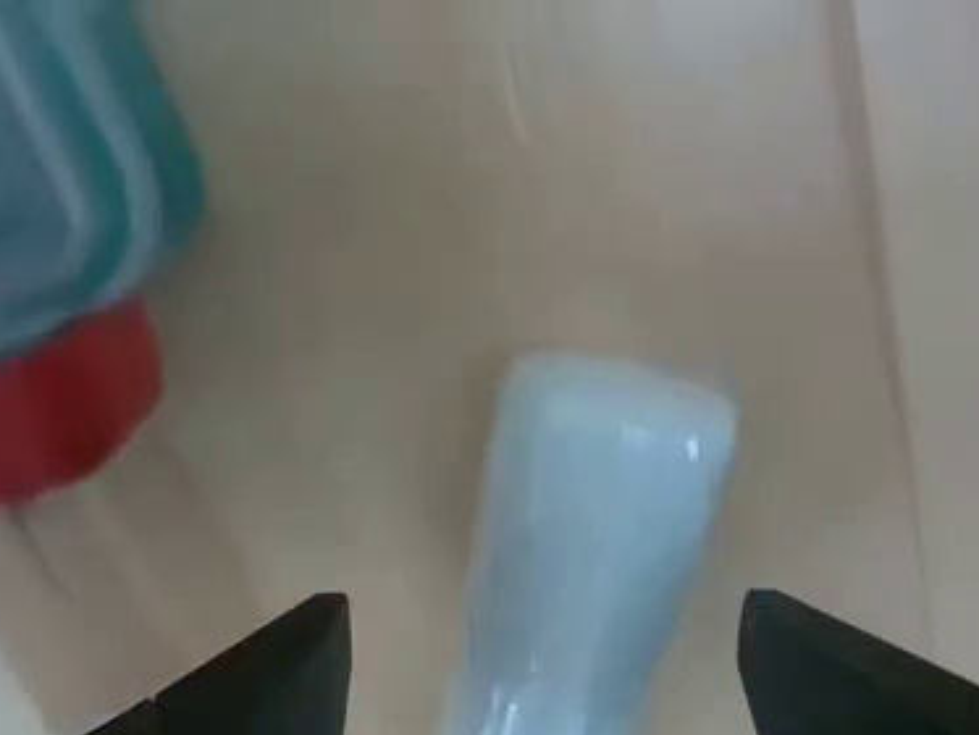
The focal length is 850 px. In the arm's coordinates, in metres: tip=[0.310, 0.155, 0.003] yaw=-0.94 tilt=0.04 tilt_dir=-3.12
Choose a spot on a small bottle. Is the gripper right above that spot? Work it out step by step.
Small bottle: pixel (615, 434)
Spot straight below the gripper: (546, 618)
Offset right in the image ≈ 0.008 m
Offset up in the image ≈ 0.024 m
Image right, in the arm's axes = (cos(yaw), sin(yaw)) = (cos(-0.94), sin(-0.94)) = (0.590, -0.808)
Image up, in the arm's axes = (-sin(yaw), cos(yaw)) = (0.808, 0.590)
Move = offset right × image right + offset up × image up = 0.008 × (0.590, -0.808) + 0.024 × (0.808, 0.590) = (0.024, 0.008) m
New position = tip + move = (0.310, 0.155) + (0.024, 0.008) = (0.334, 0.163) m
Length of the move = √(0.024² + 0.008²) = 0.025 m
Lined up (within 0.02 m)? 0.025 ≥ 0.02, so no
